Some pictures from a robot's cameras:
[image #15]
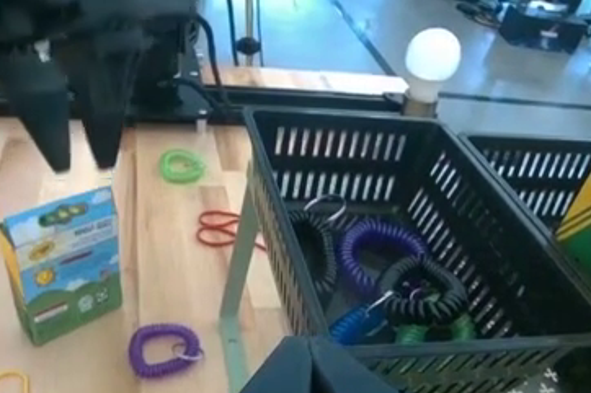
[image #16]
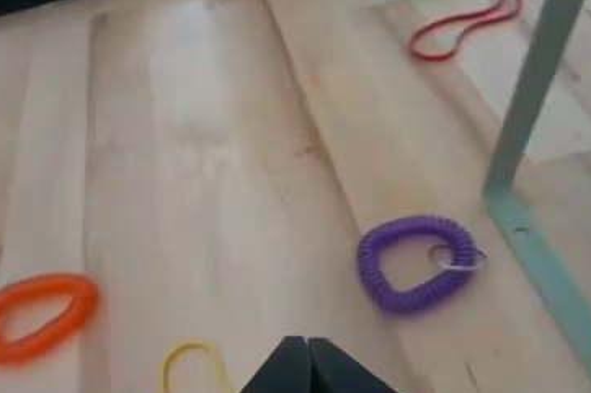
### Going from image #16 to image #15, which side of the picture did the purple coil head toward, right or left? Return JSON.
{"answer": "left"}

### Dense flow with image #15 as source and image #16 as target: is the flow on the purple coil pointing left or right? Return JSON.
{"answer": "right"}

